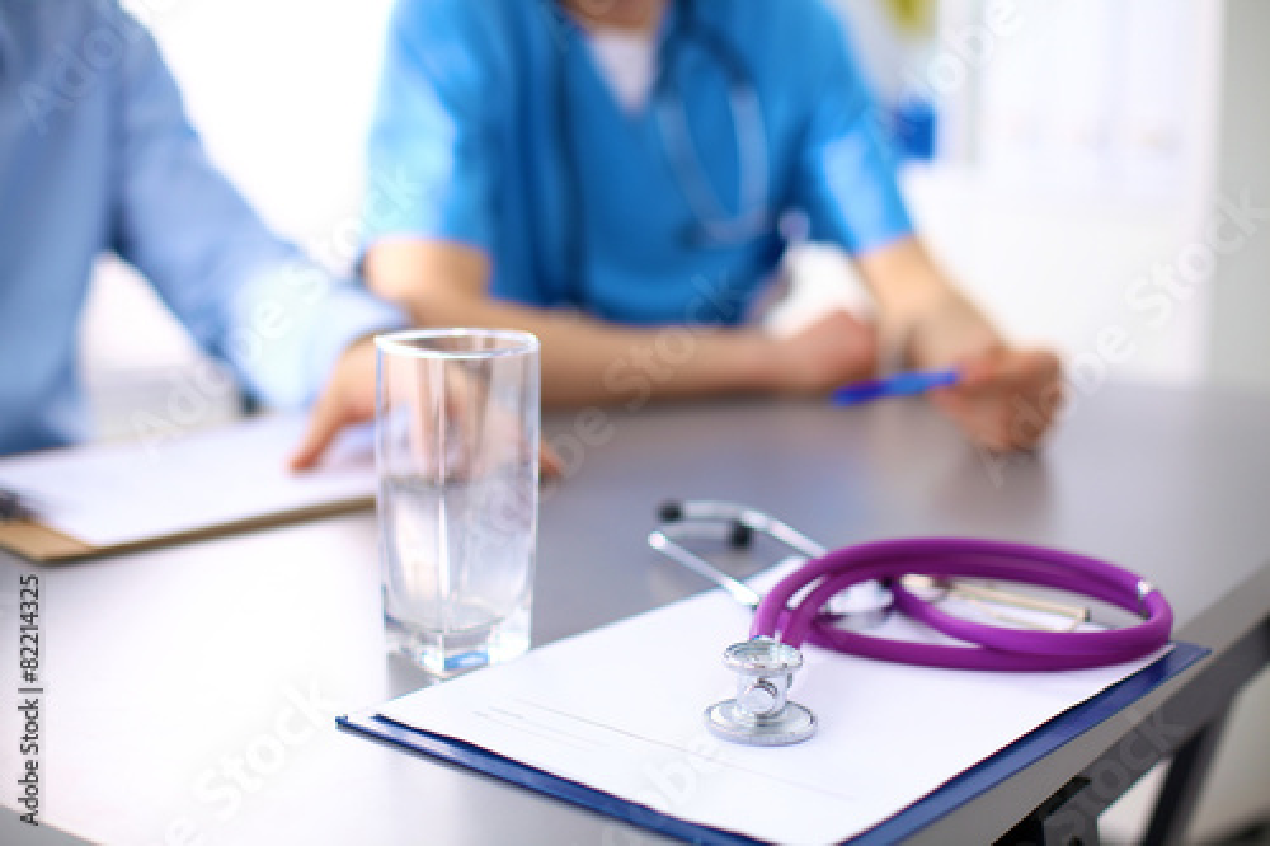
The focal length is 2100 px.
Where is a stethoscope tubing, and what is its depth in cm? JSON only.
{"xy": [979, 636], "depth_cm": 87.5}
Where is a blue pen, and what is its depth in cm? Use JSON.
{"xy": [892, 387], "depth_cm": 139.5}
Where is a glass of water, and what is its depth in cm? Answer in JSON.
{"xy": [458, 494], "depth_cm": 89.7}
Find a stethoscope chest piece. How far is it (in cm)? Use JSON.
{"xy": [763, 697], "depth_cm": 80.5}
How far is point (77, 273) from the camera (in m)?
1.57
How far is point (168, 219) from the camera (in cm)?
158.5
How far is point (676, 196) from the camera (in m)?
1.82
